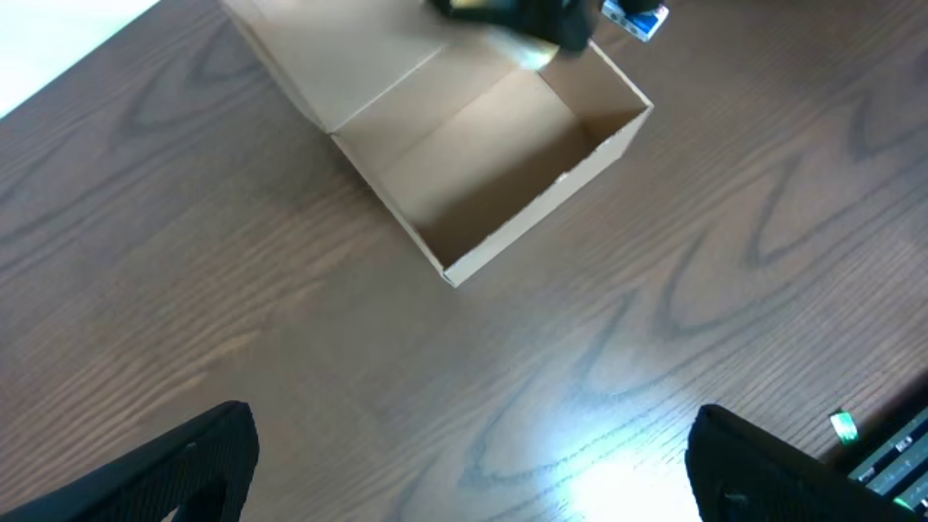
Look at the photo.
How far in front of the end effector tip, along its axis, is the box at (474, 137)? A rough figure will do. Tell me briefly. The approach-axis offset between the TCP and the box at (474, 137) is 38 cm.
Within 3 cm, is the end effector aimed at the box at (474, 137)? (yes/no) yes
